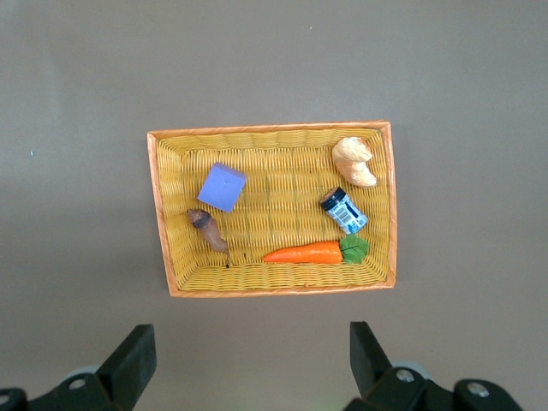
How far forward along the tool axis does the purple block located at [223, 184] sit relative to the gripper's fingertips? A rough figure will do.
39 centimetres
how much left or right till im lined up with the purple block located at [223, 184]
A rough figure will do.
Left by 7 centimetres
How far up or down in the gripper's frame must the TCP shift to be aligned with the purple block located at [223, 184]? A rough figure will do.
Up by 5 centimetres
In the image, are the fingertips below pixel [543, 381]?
No
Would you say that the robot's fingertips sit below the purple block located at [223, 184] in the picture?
Yes
